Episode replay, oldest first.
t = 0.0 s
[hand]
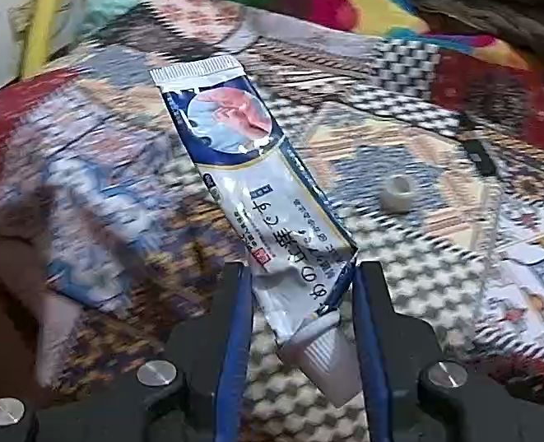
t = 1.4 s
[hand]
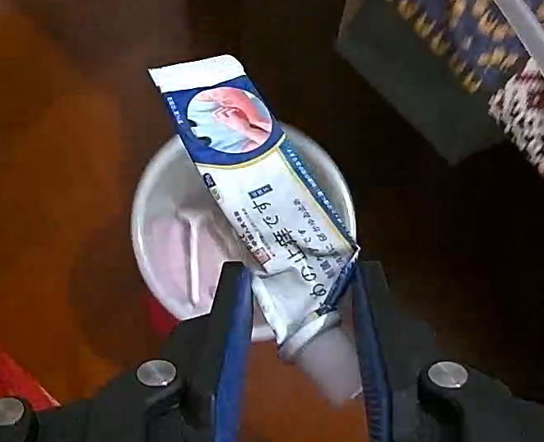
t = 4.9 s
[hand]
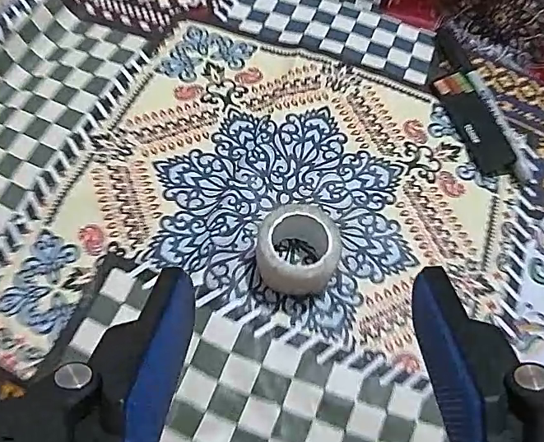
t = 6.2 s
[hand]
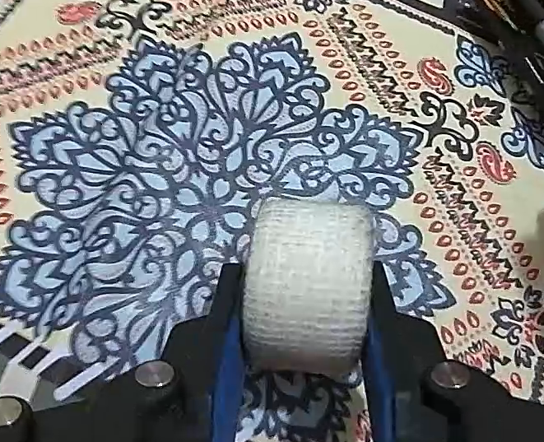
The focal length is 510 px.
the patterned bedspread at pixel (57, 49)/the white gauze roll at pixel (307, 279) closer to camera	the white gauze roll
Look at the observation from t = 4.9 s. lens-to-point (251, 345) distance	22.1 cm
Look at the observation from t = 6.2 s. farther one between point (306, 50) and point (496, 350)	point (306, 50)
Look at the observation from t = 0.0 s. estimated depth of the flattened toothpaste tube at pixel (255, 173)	13.0 cm
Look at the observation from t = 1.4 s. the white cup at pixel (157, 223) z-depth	43.1 cm
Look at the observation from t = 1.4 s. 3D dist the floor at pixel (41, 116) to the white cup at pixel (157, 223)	29.0 cm
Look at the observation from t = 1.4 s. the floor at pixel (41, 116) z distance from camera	59.5 cm
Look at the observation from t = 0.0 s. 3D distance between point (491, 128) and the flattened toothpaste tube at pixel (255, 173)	59.6 cm
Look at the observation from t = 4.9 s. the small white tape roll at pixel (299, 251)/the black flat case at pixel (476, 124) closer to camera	the small white tape roll
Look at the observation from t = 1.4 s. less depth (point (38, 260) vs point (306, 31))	point (38, 260)
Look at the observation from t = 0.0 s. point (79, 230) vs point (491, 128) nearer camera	point (79, 230)
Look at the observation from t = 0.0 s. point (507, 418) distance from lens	6.7 cm
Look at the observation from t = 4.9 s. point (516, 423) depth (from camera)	7.0 cm
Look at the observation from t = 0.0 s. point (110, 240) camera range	45.7 cm
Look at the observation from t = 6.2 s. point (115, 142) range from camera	14.7 cm
